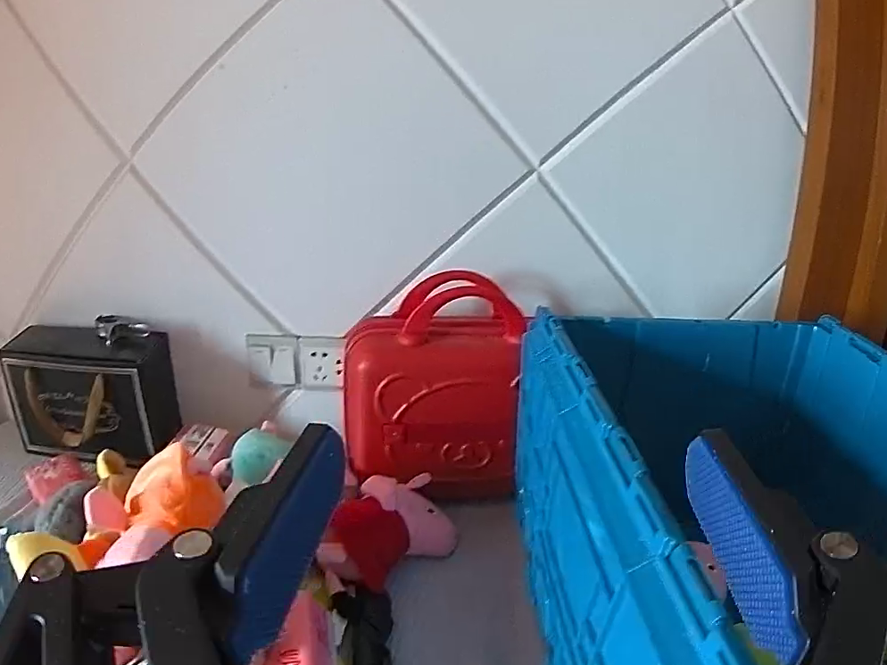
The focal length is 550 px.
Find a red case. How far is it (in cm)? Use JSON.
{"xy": [433, 399], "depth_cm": 62.4}
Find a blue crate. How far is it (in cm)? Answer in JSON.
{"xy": [602, 542], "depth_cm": 28.8}
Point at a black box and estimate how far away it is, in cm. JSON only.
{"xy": [85, 399], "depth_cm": 57.5}
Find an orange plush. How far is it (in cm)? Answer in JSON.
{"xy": [174, 497], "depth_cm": 37.9}
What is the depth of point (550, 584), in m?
0.39
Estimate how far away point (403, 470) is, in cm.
63.6
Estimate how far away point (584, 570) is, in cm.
30.8
